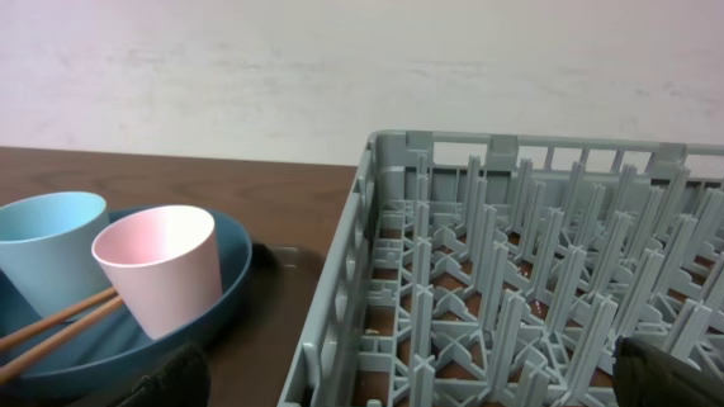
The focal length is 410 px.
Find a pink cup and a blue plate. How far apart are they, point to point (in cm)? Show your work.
Pink cup: at (156, 247), depth ≈ 31.0 cm
Blue plate: at (96, 349), depth ≈ 30.0 cm
Offset in the image plane ≈ 8.4 cm
Depth offset = 31.0 − 30.0 = 1.0 cm
Distance = √(offset in the image plane² + depth offset²) = √(8.4² + 1.0²) = 8.5 cm
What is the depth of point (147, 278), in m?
0.258
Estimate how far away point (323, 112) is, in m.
0.575
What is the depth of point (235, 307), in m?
0.321
